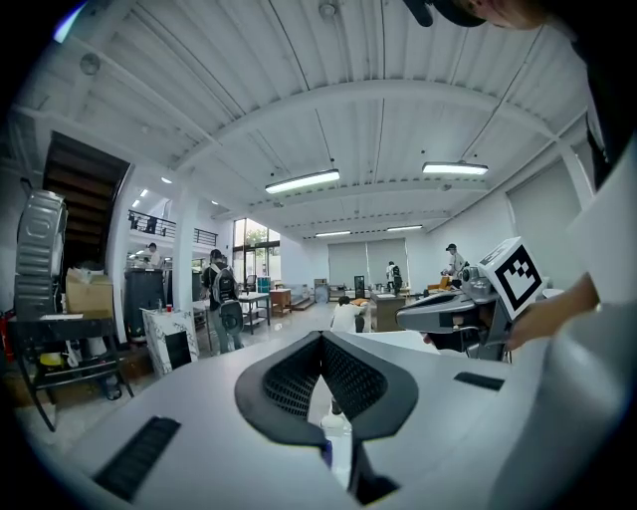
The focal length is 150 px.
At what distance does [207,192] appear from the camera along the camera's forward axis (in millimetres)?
2169

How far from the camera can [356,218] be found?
14.635ft

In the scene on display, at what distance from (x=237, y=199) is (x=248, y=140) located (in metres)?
1.65

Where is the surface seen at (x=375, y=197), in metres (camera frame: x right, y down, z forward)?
(1.328, -1.368, 3.280)

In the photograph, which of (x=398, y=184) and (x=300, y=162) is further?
(x=398, y=184)

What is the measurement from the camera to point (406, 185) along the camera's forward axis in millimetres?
2548

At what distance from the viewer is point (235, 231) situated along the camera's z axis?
17.663 ft

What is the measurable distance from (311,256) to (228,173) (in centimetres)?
331.4

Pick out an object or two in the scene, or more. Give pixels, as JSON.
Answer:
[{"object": "bottle", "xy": [336, 438]}]

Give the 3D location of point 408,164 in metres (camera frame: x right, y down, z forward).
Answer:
(1.510, -1.540, 2.097)

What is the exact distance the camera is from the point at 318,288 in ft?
16.05

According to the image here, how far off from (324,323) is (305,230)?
277.8 cm

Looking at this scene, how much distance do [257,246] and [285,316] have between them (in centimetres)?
265.2

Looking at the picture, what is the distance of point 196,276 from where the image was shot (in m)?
2.18

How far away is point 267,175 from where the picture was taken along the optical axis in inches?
93.30

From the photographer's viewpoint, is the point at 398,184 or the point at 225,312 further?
the point at 398,184

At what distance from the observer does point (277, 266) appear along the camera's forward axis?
202.49 inches

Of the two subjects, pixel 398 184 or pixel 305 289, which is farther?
pixel 305 289
